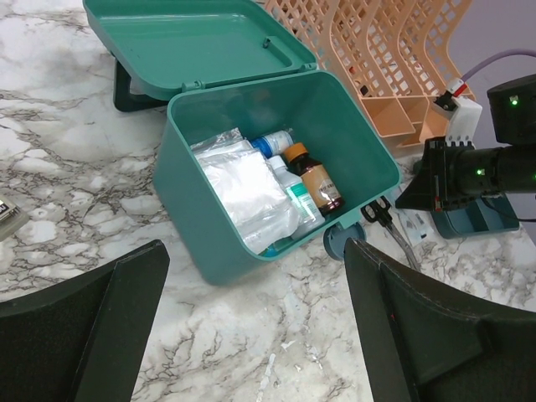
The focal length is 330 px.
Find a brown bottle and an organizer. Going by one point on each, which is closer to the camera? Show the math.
Brown bottle: pixel (310, 169), depth ≈ 41.3 cm
Organizer: pixel (386, 46), depth ≈ 57.4 cm
Comparison: 41.3 < 57.4
Closer: brown bottle
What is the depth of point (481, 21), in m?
0.703
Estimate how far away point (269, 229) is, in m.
0.305
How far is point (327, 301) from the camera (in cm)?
39.8
